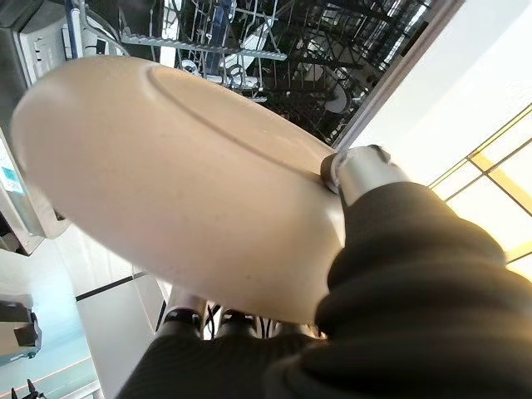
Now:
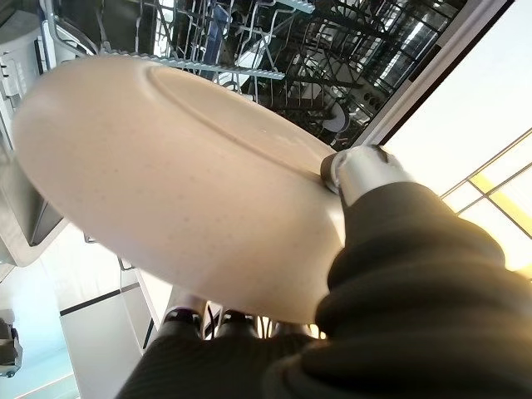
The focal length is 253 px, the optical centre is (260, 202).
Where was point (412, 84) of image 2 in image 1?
[403, 59]
